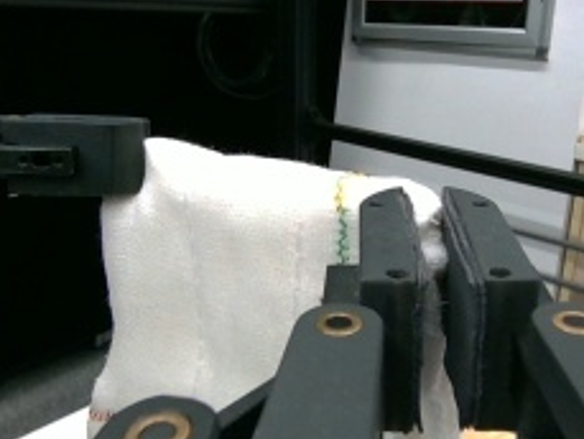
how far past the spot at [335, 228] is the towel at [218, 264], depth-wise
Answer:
0.03 meters
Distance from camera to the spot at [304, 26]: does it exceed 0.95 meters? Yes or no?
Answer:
Yes
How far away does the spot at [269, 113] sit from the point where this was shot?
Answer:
1.72 meters
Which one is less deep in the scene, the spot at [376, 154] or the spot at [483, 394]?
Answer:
The spot at [483, 394]
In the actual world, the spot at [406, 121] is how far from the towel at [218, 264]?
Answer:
1.54 meters
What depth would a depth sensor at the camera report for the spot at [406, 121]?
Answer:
1.64 meters
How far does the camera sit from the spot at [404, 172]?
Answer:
1.72 meters
